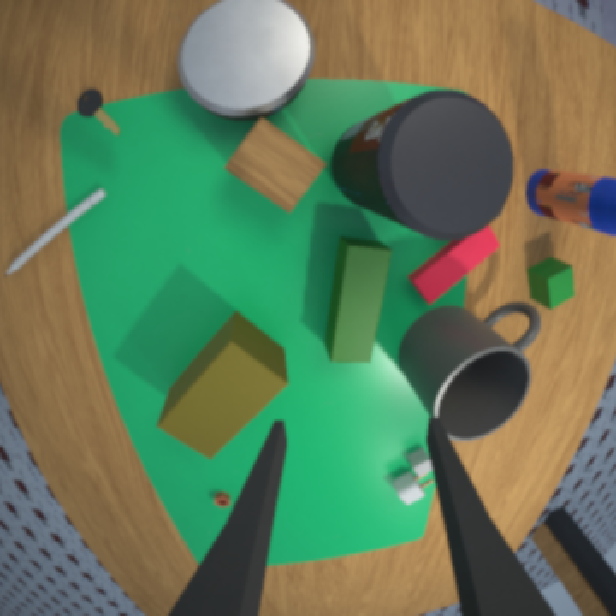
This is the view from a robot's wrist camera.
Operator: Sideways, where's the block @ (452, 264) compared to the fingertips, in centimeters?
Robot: 7.7 cm right.
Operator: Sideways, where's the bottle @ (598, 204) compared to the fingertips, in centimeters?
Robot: 16.8 cm right.
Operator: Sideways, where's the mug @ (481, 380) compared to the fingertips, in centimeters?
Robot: 11.6 cm right.
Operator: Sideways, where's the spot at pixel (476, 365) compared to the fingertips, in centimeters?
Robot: 11.5 cm right.
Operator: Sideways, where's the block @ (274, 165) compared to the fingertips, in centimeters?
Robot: 4.7 cm left.
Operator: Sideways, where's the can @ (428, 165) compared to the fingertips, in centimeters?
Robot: 2.8 cm right.
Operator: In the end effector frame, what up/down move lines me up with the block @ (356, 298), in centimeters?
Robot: 1.4 cm up.
